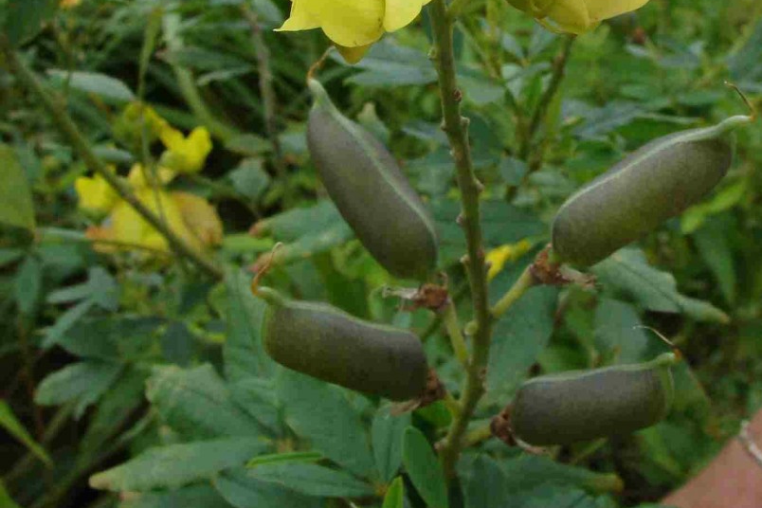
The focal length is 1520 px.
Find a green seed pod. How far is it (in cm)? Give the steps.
Location: (370, 190)
Opposite edges: (308, 81), (426, 274)
Size in the image = √((426 − 308)² + (274 − 81)²) = 226 px
True size ≈ 4.2 cm
Distance = focal length × true size ÷ size in the image = 1520 × 4.2 ÷ 226 = 28.2 cm
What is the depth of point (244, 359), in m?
0.35
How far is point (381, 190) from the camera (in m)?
0.28
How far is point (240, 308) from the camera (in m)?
0.36
